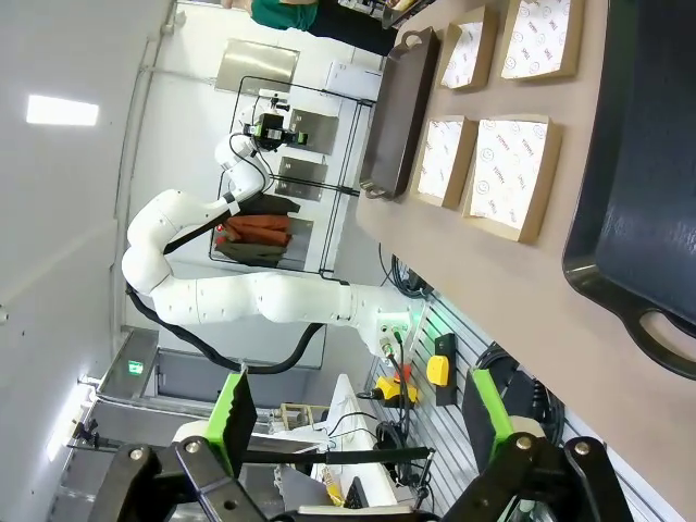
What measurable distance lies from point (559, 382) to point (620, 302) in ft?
0.372

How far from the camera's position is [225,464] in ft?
0.316

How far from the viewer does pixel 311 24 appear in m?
2.580

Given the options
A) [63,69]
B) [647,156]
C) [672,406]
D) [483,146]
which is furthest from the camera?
[63,69]

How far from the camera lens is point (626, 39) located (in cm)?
26.7

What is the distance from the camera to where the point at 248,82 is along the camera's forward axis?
4064mm

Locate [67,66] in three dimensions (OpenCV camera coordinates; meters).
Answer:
(-2.110, -1.522, 2.132)

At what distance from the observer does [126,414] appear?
2899 mm

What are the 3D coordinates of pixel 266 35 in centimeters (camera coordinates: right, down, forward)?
(-95.2, -271.3, 394.6)

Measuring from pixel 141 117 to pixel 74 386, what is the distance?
301.3cm

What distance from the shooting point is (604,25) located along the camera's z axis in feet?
1.013

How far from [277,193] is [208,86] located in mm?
1524

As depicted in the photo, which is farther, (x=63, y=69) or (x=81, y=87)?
(x=81, y=87)

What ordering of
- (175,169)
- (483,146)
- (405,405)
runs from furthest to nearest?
(175,169)
(405,405)
(483,146)

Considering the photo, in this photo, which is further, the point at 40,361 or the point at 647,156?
the point at 40,361

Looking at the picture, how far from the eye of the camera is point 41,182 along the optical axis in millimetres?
2207

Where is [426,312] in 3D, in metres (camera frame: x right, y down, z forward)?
(0.188, 0.104, 0.939)

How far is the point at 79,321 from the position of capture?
314.1cm

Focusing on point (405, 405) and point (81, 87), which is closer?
point (405, 405)

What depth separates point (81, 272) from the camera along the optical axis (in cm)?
308.1

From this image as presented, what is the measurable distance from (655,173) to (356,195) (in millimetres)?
4490

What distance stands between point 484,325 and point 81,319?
12.652 feet

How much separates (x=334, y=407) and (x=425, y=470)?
575mm
